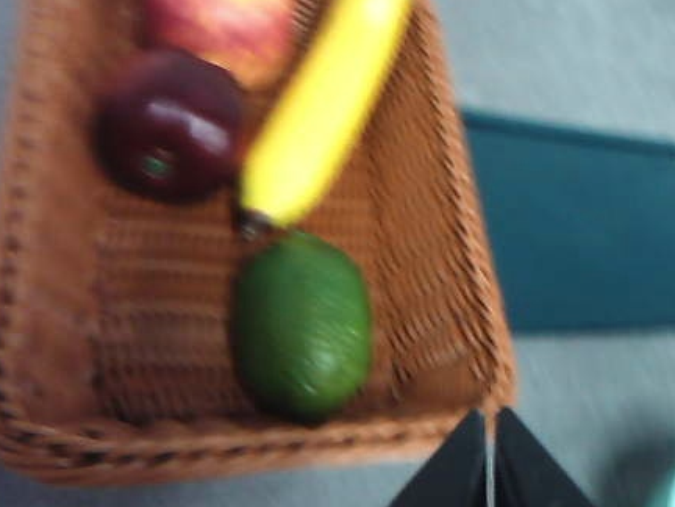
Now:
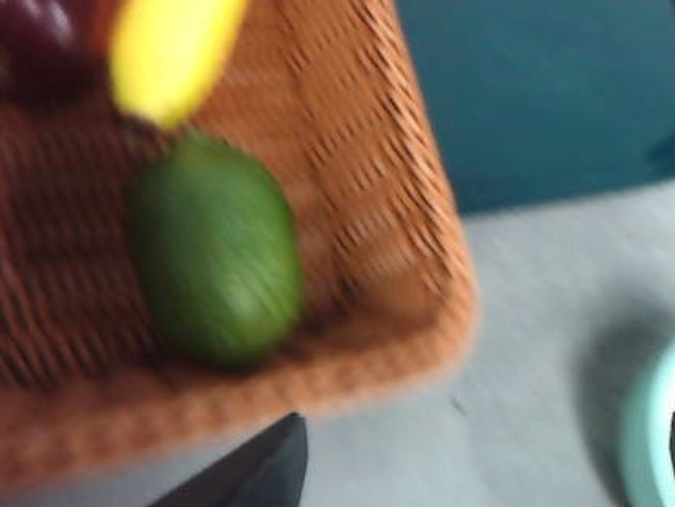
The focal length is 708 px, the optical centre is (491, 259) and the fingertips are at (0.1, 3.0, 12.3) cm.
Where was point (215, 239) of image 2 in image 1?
[310, 307]
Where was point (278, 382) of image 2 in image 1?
[342, 431]
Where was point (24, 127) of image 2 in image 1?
[159, 219]
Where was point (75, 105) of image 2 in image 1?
[203, 210]
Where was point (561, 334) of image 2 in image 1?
[584, 448]
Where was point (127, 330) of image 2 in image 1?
[214, 387]
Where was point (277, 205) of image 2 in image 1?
[361, 290]
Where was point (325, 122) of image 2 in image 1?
[399, 242]
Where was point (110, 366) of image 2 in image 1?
[196, 412]
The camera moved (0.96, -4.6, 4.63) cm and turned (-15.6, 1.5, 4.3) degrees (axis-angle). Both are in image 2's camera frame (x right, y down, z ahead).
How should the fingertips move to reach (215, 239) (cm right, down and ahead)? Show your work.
Match in image 1: (310, 307)
Lens distortion: small
Without the rotation = (310, 307) rotated by (15.6, -1.5, -4.3) degrees = (284, 127)
Parallax in y = 127 - 239 = -112 px
Pixels from centre = 127 - 259 = -132 px
Depth = (focal length × move down - pixels from centre × move ahead) / parallax = (708 × (-4.6) - (-132) × 4.63) / (-112) = (-3256.8 - (-611.16)) / (-112) = -2645.64 / (-112) = 23.6 cm
Right of the camera = (x - centre x) × depth / focal length = (215 - 491) × 23.6 / 708 = -9.2 cm
Down from the camera = (y - centre y) × depth / focal length = (239 - 259) × 23.6 / 708 = -0.7 cm
From the fingertips = (right, down, depth) - fingertips = (-9.2, -0.7, 23.6) - (0.1, 3.0, 12.3) = (-9.3, -3.7, 11.3) cm
Is that point where the fingertips would close? no
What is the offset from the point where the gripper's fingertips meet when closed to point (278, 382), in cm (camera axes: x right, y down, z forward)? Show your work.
Match in image 1: (342, 431)
Lens distortion: small
Without the rotation = (342, 431) rotated by (15.6, -1.5, -4.3) degrees = (333, 247)
Parallax in y = 247 - 382 = -135 px
Pixels from centre = 247 - 259 = -12 px
Depth = (focal length × move down - pixels from centre × move ahead) / parallax = (708 × (-4.6) - (-12) × 4.63) / (-135) = (-3256.8 - (-55.56)) / (-135) = -3201.24 / (-135) = 23.7 cm
Right of the camera = (x - centre x) × depth / focal length = (278 - 491) × 23.7 / 708 = -7.1 cm
Down from the camera = (y - centre y) × depth / focal length = (382 - 259) × 23.7 / 708 = 4.1 cm
From the fingertips = (right, down, depth) - fingertips = (-7.1, 4.1, 23.7) - (0.1, 3.0, 12.3) = (-7.2, 1.1, 11.4) cm
Is that point where the fingertips would close? no
